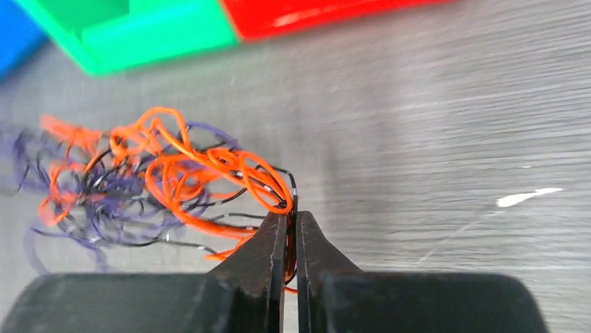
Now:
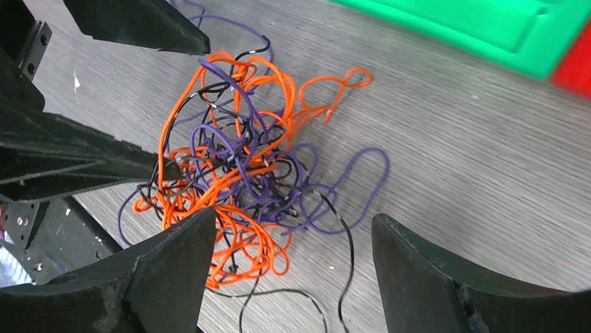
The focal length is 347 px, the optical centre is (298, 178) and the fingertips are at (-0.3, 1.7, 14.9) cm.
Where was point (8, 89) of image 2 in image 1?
out of view
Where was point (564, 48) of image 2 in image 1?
[225, 18]
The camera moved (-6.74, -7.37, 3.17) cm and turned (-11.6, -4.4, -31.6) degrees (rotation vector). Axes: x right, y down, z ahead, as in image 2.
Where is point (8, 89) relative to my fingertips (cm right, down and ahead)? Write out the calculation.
Match in image 1: out of view, so can't triangulate
Depth ≈ 16.2 cm
Right of the camera ≈ -13.8 cm
Down from the camera ≈ -4.2 cm
Offset = (right, down, depth) − fingertips = (-13.8, -4.2, 16.2) − (-0.3, 1.7, 14.9) = (-13.5, -5.9, 1.3) cm
Between the fingers? no
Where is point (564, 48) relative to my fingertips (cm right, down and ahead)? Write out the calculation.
Match in image 1: (225, 18)
Lens distortion: small
Without the rotation = (225, 18) rotated by (11.6, 4.4, 31.6) degrees = (370, -83)
Parallax in x = 370 − 564 = -194 px
Pixels from centre = 370 − 298 = 72 px
Depth = (focal length × move right − pixels from centre × move ahead) / parallax = (347 × (-6.74) − 72 × 3.17) / (-194) = (-2338.78 − 228.24) / (-194) = -2567.02 / (-194) = 13.2 cm
Right of the camera = (x − centre x) × depth / focal length = (564 − 298) × 13.2 / 347 = 10.1 cm
Down from the camera = (y − centre y) × depth / focal length = (48 − 178) × 13.2 / 347 = -4.9 cm
Offset = (right, down, depth) − fingertips = (10.1, -4.9, 13.2) − (-0.3, 1.7, 14.9) = (10.4, -6.6, -1.7) cm
Between the fingers? no
